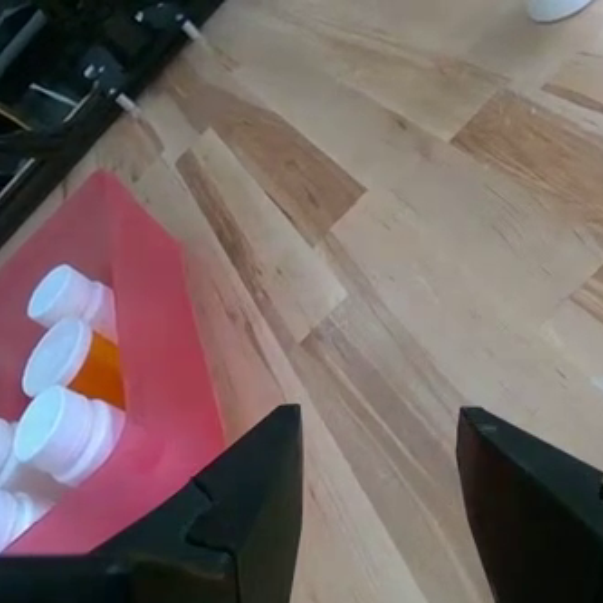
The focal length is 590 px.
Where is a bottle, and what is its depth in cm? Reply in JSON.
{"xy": [71, 424], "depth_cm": 25.5}
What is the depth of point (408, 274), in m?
0.273
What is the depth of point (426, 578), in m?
0.198
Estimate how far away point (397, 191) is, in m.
0.307
